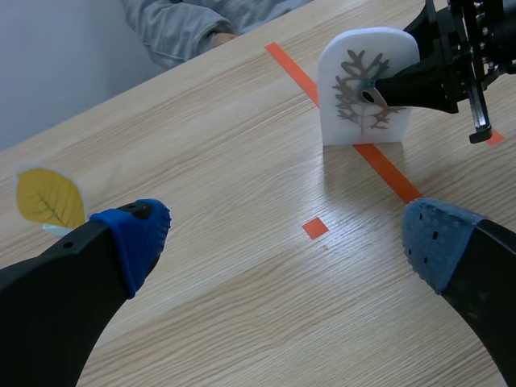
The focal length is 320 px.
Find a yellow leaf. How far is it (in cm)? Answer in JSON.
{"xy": [49, 199], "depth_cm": 33.7}
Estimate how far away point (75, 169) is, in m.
0.464
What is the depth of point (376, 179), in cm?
34.3
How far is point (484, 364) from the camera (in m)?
0.239
